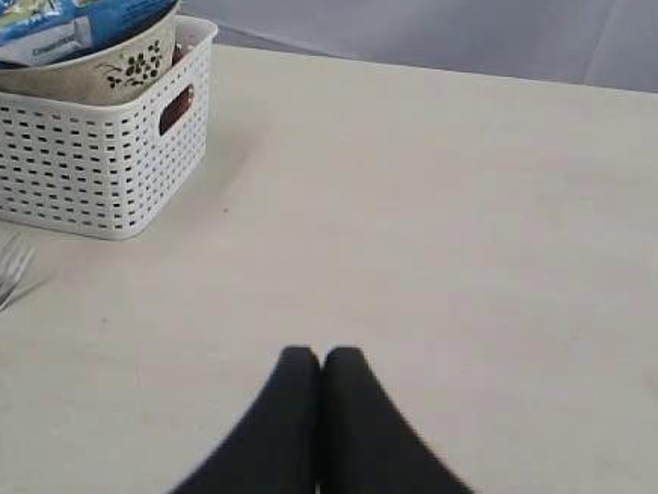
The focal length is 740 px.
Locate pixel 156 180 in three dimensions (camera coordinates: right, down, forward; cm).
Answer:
(-10.5, -4.0, 44.7)

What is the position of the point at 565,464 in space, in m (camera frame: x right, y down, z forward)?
(0.102, 0.094, 0.335)

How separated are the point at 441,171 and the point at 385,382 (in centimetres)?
20.3

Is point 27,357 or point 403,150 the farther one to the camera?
point 403,150

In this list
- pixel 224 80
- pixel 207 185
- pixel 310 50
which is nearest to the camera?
pixel 207 185

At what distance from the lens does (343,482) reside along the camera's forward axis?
0.272 ft

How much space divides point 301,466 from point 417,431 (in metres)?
0.271

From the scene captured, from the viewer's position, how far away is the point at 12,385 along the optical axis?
35.2cm

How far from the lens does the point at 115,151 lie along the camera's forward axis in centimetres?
39.7

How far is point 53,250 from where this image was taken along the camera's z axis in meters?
0.435

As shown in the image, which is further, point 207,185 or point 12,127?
point 207,185

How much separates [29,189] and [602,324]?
0.329 metres

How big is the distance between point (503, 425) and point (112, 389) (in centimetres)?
18.3

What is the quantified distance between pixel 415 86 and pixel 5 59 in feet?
1.170

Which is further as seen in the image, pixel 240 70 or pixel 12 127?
pixel 240 70

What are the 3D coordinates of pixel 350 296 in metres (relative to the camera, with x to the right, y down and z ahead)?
(0.012, 0.028, 0.415)

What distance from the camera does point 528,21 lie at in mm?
720

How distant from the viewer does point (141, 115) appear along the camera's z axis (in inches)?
15.69

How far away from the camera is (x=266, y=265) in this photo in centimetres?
43.2

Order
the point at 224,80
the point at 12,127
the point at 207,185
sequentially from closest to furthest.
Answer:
1. the point at 12,127
2. the point at 207,185
3. the point at 224,80

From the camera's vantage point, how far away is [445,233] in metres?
0.466

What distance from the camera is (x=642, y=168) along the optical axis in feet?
1.763

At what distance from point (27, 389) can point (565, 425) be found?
0.822ft
